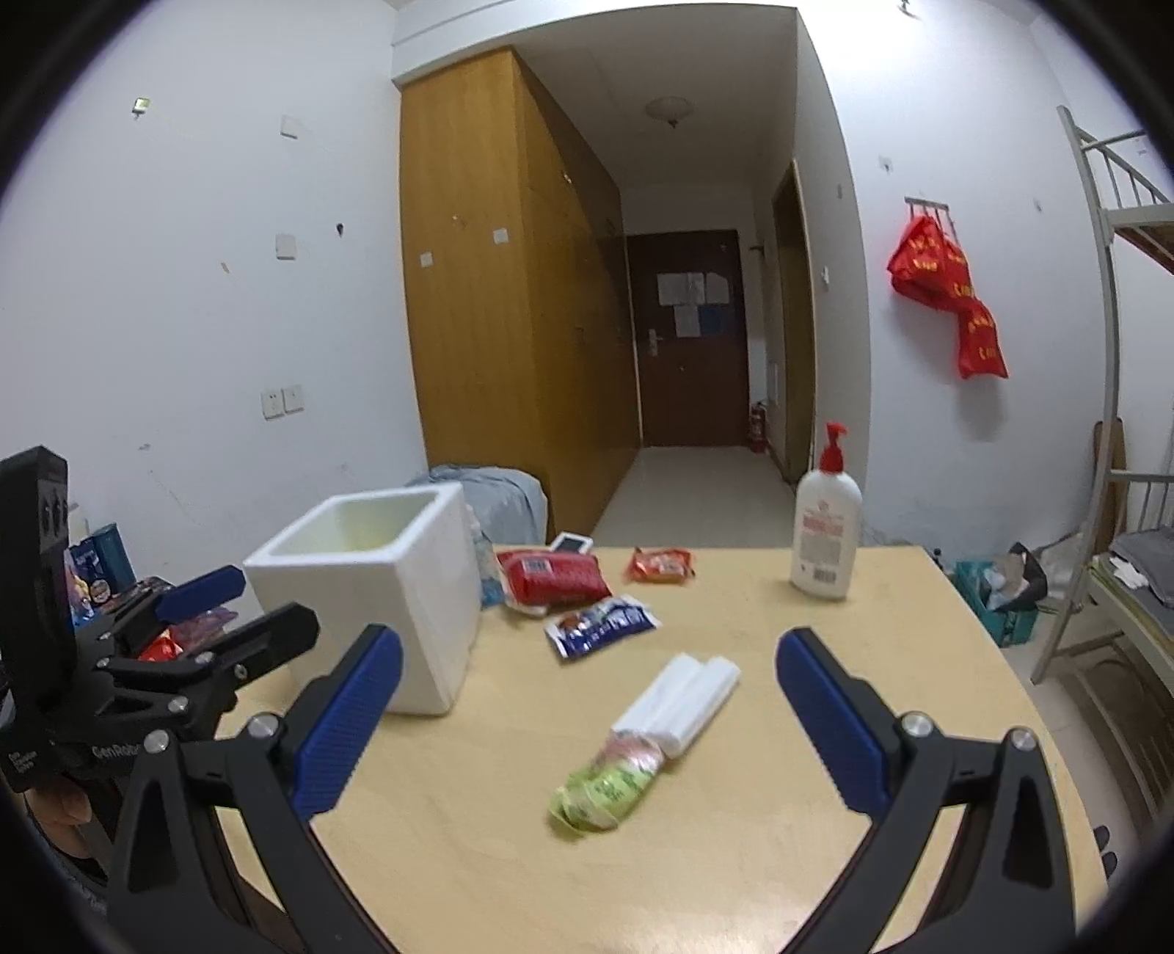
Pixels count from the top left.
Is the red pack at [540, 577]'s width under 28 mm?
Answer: No.
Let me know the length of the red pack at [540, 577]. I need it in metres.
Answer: My estimate is 0.110 m.
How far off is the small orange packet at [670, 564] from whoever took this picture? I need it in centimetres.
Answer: Roughly 55.1 cm.
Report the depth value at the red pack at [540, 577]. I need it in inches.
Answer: It's roughly 19.0 in from the lens.
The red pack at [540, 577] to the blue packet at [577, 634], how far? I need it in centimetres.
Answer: Looks like 7.9 cm.
